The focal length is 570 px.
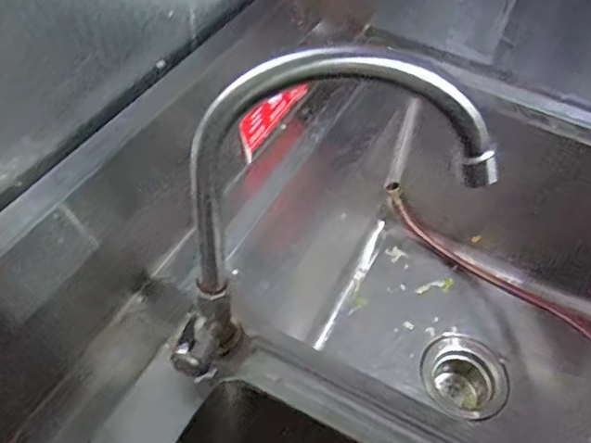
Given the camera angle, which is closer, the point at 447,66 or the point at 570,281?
the point at 447,66

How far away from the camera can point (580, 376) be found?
0.714m

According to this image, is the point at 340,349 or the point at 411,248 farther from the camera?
the point at 411,248

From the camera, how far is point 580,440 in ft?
2.230

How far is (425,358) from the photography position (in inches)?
29.06

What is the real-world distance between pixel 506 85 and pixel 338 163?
23.6 cm

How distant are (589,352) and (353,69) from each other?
619 millimetres

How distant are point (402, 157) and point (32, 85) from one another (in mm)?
463

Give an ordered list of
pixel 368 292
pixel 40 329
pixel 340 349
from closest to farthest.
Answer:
pixel 40 329, pixel 340 349, pixel 368 292

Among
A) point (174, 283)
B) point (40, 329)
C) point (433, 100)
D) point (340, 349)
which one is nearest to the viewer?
point (433, 100)

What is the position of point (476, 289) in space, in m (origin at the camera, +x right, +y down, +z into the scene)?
(0.252, 0.095, 0.795)

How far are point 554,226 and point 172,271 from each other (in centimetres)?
53.3

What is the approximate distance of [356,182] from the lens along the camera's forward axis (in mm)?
809

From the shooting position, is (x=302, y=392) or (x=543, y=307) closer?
(x=302, y=392)

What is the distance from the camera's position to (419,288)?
2.602ft

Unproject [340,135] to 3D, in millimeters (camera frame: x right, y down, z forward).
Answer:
(61, -115, 761)

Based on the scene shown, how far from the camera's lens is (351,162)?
78.7cm

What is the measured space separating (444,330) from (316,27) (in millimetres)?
427

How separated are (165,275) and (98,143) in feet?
0.421

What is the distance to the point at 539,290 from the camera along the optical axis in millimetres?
795

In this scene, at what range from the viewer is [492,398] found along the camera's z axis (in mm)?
730

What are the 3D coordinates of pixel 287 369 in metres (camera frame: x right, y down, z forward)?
(-0.006, 0.112, 0.431)

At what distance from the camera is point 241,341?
44.4cm
